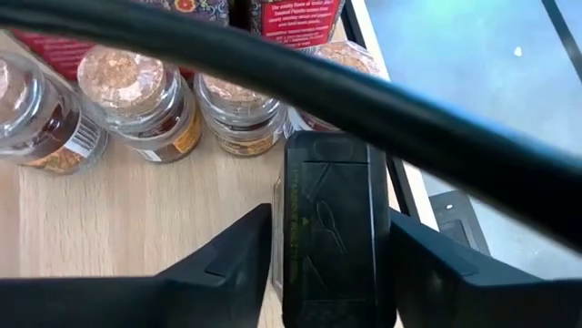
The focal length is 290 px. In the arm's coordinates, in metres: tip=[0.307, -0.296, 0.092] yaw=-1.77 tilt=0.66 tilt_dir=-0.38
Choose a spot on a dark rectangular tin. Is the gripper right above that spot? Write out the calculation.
Dark rectangular tin: pixel (336, 183)
Spot straight below the gripper: (324, 214)
Offset right in the image ≈ -0.004 m
Offset up in the image ≈ 0.004 m
Image right, in the arm's axes = (cos(yaw), sin(yaw)) = (cos(-1.77), sin(-1.77)) = (-0.198, -0.980)
Image up, in the arm's axes = (-sin(yaw), cos(yaw)) = (0.980, -0.198)
Move = offset right * image right + offset up * image up = -0.004 * (-0.198, -0.980) + 0.004 * (0.980, -0.198) = (0.005, 0.003) m
New position = tip + move = (0.307, -0.296) + (0.005, 0.003) = (0.312, -0.293) m
Length of the move = sqrt(0.005^2 + 0.003^2) = 0.006 m
Lined up (within 0.02 m)? 0.006 < 0.02, so yes
